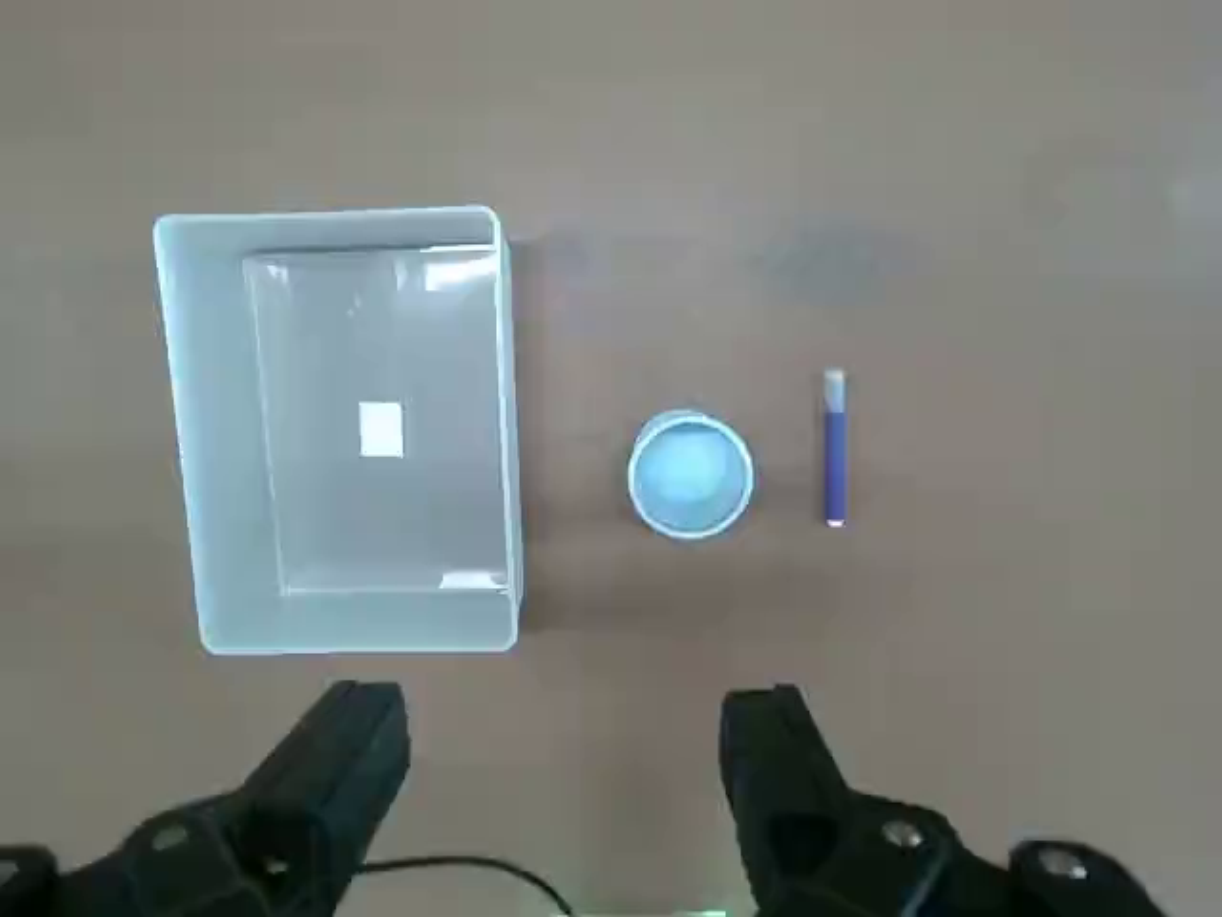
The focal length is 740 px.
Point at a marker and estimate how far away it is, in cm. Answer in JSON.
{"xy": [835, 447], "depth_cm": 62.1}
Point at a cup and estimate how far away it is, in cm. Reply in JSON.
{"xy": [692, 476], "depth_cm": 60.3}
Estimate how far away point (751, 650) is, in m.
0.659
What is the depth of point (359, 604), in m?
0.638
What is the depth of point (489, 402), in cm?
62.5
